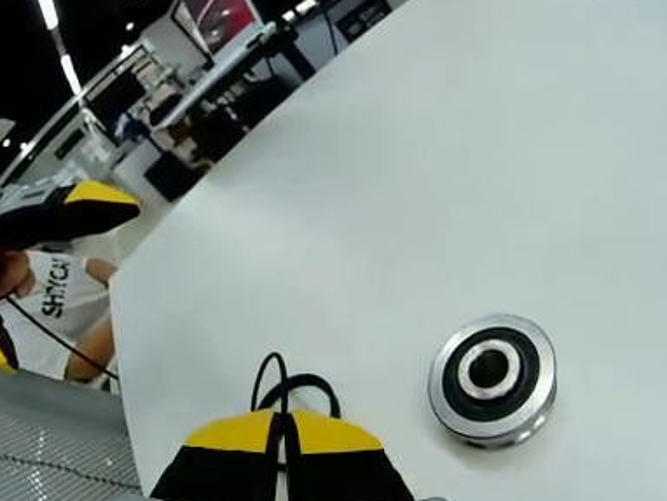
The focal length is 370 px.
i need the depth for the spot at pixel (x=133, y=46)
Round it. 3.46 m
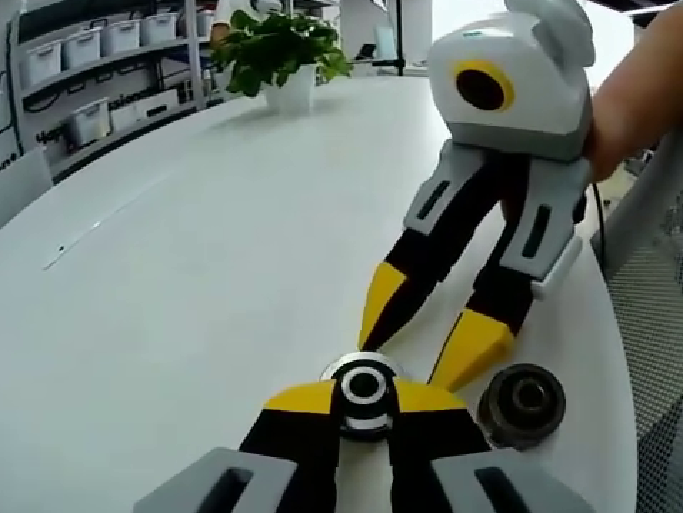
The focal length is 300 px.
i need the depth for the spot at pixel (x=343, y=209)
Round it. 0.29 m
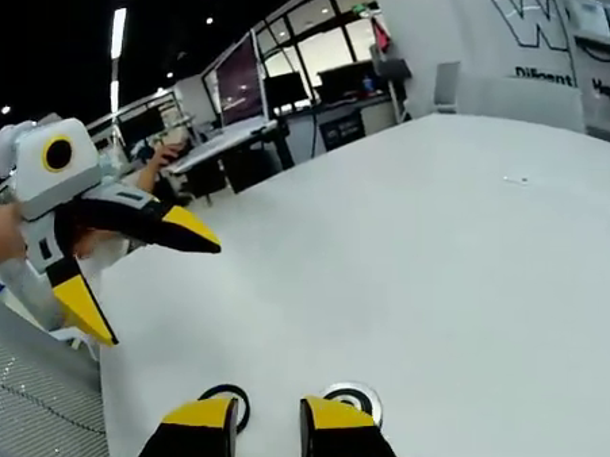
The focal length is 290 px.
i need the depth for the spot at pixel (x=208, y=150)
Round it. 0.57 m
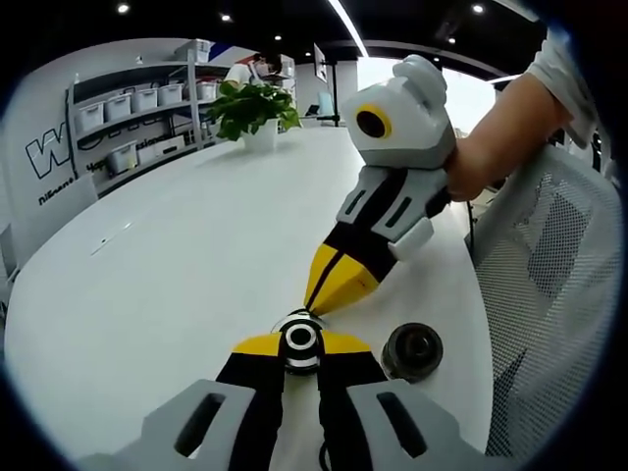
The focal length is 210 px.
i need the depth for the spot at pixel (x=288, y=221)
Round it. 0.28 m
